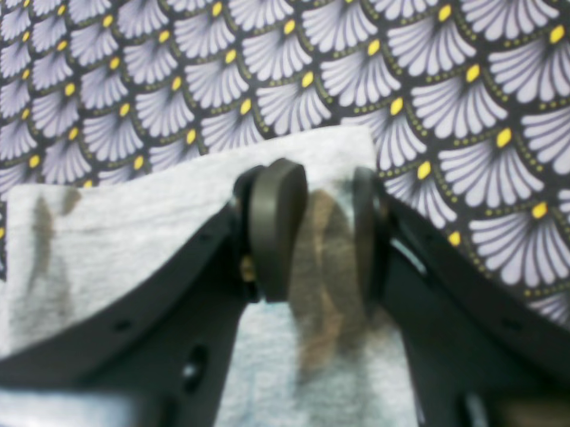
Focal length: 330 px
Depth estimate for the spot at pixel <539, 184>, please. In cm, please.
Its depth is about 9.8 cm.

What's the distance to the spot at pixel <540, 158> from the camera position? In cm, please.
Maybe 9.8 cm.

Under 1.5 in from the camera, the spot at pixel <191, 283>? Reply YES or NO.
NO

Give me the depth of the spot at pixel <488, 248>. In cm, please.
About 10.0 cm from the camera.

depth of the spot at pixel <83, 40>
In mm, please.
It's roughly 174 mm from the lens.

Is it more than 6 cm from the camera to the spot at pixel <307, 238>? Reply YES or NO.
YES

